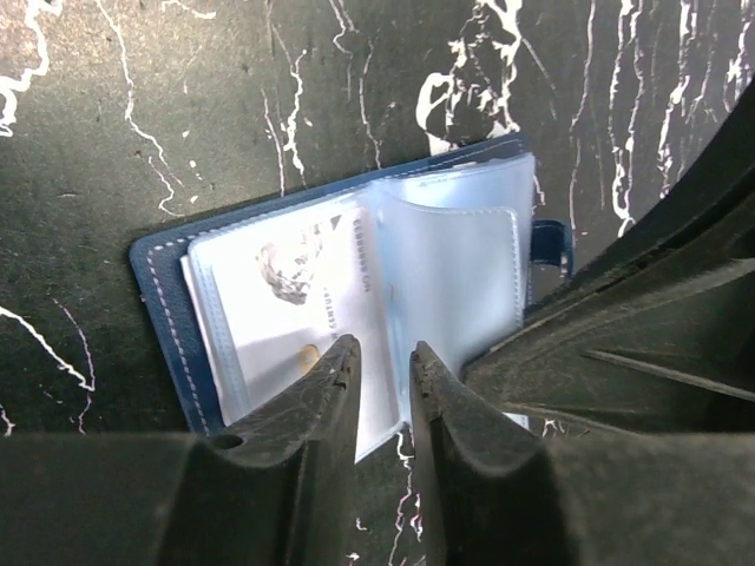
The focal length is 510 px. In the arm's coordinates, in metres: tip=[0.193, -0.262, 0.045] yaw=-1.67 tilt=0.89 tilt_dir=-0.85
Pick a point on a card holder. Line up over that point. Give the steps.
Card holder: pixel (380, 258)
Going straight down, the gripper lands at: (334, 326)
Gap right in the picture ~ 0.019 m
Gap up in the picture ~ 0.020 m
Picture right, in the arm's axes = (cos(yaw), sin(yaw)) = (cos(-1.67), sin(-1.67)) = (-0.099, -0.995)
Picture up, in the arm's axes = (-sin(yaw), cos(yaw)) = (0.995, -0.099)
Move = gap right * picture right + gap up * picture up = 0.019 * (-0.099, -0.995) + 0.020 * (0.995, -0.099) = (0.018, -0.021) m
Goal = tip + move = (0.193, -0.262) + (0.018, -0.021) = (0.211, -0.283) m
Length of the move = sqrt(0.018**2 + (-0.021)**2) = 0.028 m
Lined up to begin with (within 0.02 m)? 0.028 >= 0.02, so no
